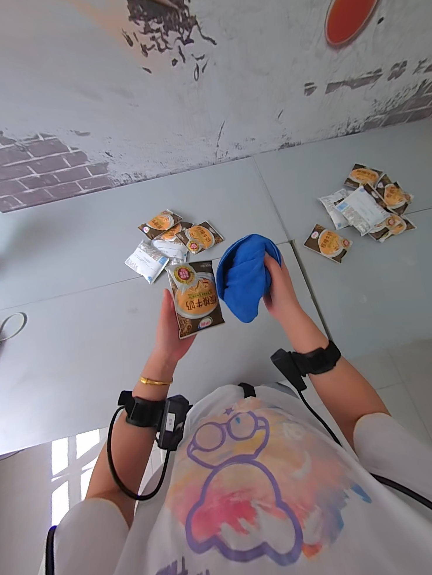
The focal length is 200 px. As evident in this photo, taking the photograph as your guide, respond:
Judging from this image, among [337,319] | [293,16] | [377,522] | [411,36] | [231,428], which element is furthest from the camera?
[337,319]

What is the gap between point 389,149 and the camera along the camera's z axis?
1.12 metres

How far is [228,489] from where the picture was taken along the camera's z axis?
0.20 meters

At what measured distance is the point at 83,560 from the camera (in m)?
0.17

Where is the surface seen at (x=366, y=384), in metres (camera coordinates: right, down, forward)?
(0.236, 0.152, 0.306)

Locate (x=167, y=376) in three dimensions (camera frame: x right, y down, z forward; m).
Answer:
(-0.083, 0.154, 0.337)

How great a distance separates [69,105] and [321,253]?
32.37 inches

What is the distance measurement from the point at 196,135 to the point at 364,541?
0.90m

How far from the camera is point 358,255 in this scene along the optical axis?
1330mm

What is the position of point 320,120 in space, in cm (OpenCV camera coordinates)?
(38.9, -62.2, 72.9)

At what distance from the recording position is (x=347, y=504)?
17.0 centimetres

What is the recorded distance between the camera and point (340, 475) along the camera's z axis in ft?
0.62

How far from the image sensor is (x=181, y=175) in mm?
937

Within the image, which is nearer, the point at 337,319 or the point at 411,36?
the point at 411,36

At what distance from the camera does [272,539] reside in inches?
6.25

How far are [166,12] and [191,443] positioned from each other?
821 millimetres

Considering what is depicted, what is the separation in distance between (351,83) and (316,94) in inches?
4.38

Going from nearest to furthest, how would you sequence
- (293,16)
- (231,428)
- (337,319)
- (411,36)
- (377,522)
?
(377,522)
(231,428)
(293,16)
(411,36)
(337,319)

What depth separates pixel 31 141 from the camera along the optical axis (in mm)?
570

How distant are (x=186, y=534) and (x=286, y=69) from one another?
947 millimetres

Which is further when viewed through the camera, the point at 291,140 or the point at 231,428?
the point at 291,140

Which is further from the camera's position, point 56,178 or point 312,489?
point 56,178

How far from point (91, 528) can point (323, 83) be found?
108.0 cm
